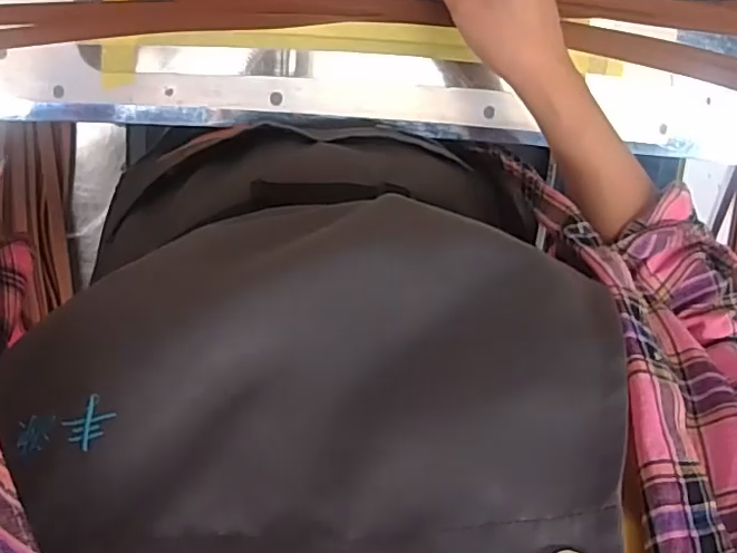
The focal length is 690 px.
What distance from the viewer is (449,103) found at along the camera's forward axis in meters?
0.493

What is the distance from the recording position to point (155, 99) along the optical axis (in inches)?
18.01

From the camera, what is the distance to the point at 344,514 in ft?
0.642

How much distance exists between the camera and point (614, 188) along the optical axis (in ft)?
1.265

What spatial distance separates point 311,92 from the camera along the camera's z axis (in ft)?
1.561

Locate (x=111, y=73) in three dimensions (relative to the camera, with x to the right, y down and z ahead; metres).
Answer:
(-0.181, -0.142, 0.446)

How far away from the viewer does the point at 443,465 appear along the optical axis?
0.204 m

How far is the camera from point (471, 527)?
0.639 feet

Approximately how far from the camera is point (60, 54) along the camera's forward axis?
43.5 cm

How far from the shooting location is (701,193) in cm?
95.1
